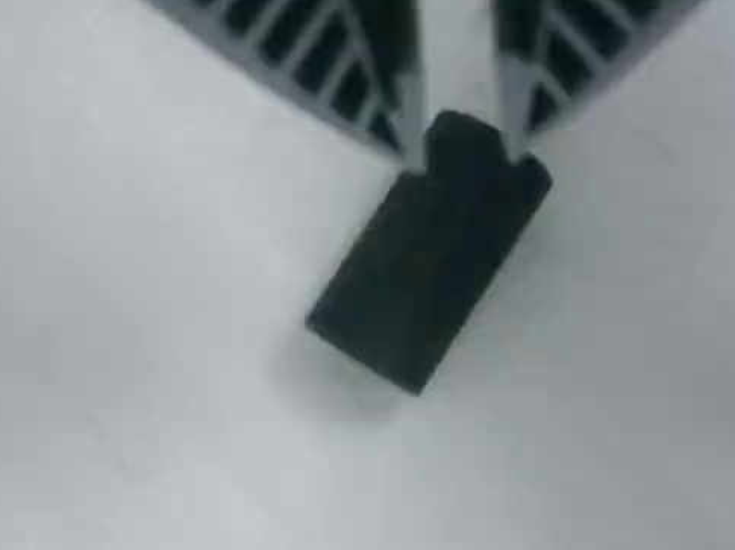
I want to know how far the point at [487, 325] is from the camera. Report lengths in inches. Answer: approx. 7.5 inches
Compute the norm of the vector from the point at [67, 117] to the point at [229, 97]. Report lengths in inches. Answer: approx. 2.0 inches
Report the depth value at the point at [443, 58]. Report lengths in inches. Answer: approx. 7.3 inches
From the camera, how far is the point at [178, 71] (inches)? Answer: approx. 7.7 inches
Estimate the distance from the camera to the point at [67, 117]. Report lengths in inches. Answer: approx. 7.9 inches
